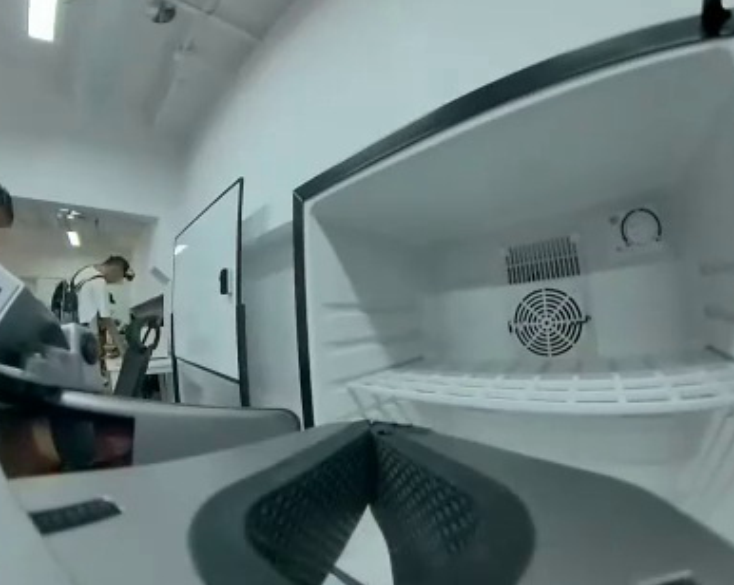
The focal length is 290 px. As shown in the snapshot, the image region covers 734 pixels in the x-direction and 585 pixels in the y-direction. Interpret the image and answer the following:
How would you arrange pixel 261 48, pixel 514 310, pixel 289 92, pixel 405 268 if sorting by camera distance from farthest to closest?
pixel 261 48 → pixel 289 92 → pixel 405 268 → pixel 514 310

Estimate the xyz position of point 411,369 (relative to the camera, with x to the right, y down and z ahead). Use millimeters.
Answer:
(57, 100, 364)

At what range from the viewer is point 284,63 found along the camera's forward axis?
4.457 feet

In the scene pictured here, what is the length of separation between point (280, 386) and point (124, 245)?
3233 mm

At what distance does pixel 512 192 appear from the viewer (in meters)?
0.251

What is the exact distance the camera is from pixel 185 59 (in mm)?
1612

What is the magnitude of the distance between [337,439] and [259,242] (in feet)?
4.717

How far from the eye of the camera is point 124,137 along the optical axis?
225.1cm

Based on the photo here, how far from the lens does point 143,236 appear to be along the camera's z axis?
2.849 meters

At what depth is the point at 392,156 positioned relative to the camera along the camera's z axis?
0.211 metres

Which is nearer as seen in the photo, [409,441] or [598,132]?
[409,441]

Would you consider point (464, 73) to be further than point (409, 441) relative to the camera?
Yes

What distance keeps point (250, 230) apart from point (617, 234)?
4.890 feet

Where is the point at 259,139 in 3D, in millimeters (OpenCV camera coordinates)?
(-608, -857, 1442)

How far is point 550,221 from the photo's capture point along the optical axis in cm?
30.7

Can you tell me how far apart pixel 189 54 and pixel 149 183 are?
4.915ft

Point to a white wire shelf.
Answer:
(558, 388)

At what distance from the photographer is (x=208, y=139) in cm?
207.6
